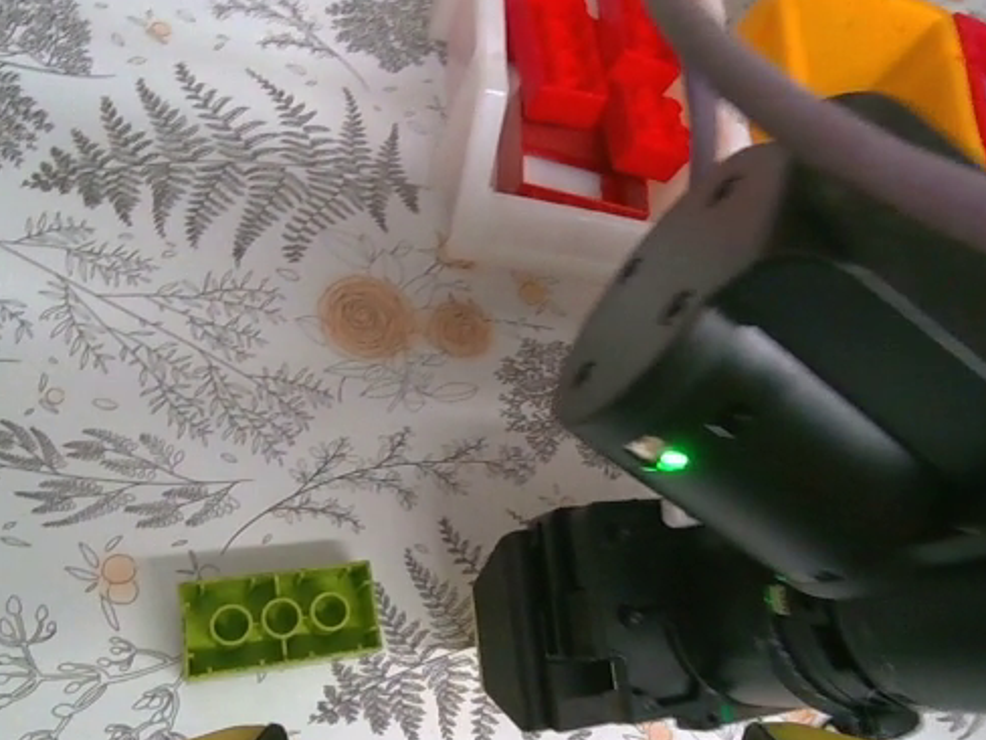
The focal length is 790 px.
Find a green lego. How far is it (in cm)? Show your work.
Pixel: (314, 613)
Edge pixels: (184, 631), (374, 606)
Apparent size = sqrt((374 - 184)^2 + (631 - 606)^2) = 192 px
Real size: about 6.2 cm
Distance from the camera = focal length * real size / apparent size = 790 * 6.2 / 192 = 25.5 cm
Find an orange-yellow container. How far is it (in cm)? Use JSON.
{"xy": [843, 37], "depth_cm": 43.2}
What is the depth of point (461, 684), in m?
0.30
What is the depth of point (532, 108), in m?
0.34
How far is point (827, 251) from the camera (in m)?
0.10
